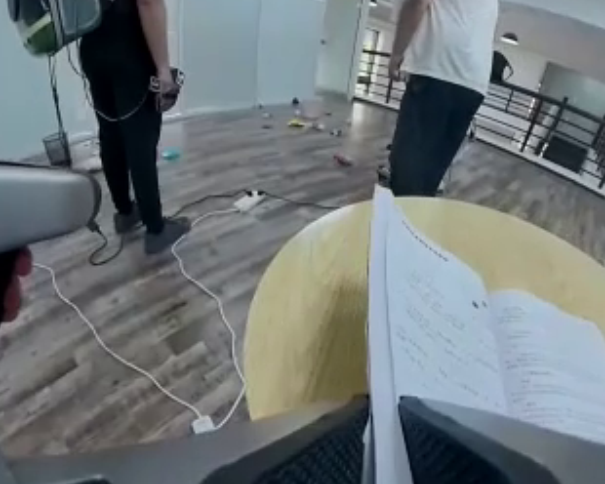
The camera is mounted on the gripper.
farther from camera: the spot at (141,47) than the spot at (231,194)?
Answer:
no
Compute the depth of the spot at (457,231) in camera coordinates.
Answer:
about 0.44 m
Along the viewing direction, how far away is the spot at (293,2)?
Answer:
about 3.64 m
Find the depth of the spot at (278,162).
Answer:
about 2.52 m
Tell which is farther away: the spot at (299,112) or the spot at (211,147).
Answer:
the spot at (299,112)
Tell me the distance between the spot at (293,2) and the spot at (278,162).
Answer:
about 2.91 m
